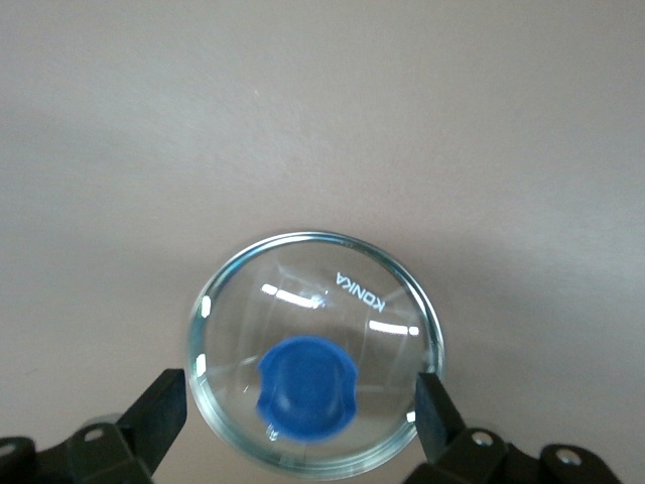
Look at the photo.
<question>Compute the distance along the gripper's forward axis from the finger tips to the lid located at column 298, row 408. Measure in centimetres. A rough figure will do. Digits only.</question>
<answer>5</answer>
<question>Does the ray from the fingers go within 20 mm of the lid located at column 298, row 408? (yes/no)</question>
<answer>no</answer>
